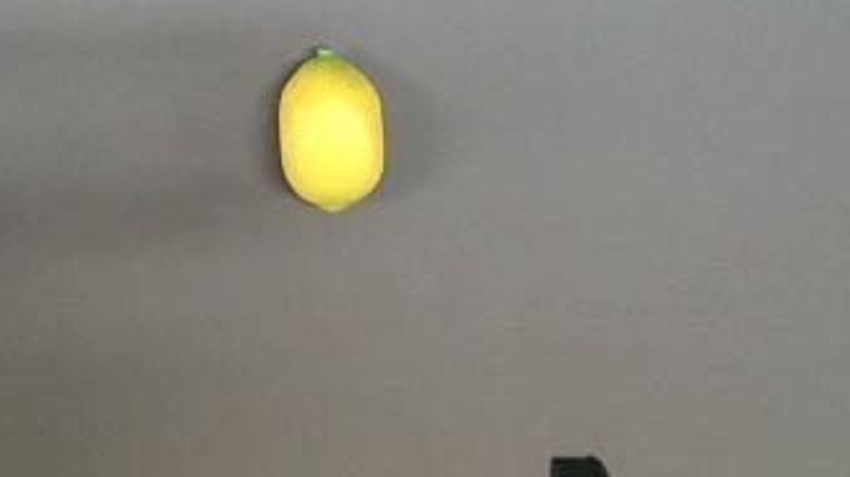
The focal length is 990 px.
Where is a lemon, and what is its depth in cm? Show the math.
Location: (331, 117)
Edges: (331, 52), (331, 211)
Apparent size = 211 - 52 = 159 px
Actual size: about 9.1 cm
Distance = focal length * actual size / apparent size = 990 * 9.1 / 159 = 56.7 cm
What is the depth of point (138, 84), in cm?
59.4
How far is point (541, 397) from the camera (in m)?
0.633
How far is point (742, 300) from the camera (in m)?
0.619
